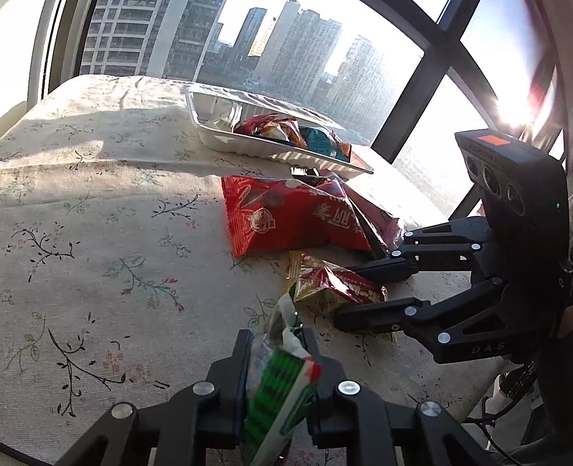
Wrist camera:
The distance from the camera to the green snack packet seen at (274, 408) comes out to 0.067 m.
The distance between the lens and the surface at (231, 260) is 0.176 m.
Between the surface at (217, 135) and the surface at (94, 192), the greater distance from the camera belongs to the surface at (217, 135).
Relative to the camera, the tabletop seen at (74, 226) sits at a depth of 0.139 m.
Of the surface at (207, 150) and the surface at (217, 287), the camera is closer to the surface at (217, 287).
Between the surface at (422, 224) and the green snack packet seen at (274, 408), the distance is 0.425 m.
